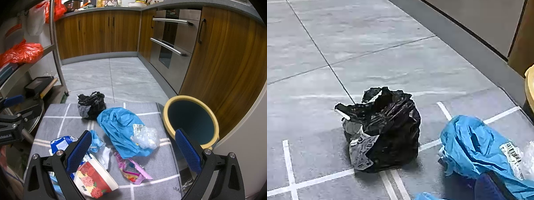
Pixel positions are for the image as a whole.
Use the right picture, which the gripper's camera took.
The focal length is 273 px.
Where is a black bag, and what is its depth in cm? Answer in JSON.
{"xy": [382, 132], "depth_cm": 30.7}
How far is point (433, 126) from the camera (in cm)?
39.0
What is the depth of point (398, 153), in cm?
33.3
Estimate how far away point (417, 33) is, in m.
1.02
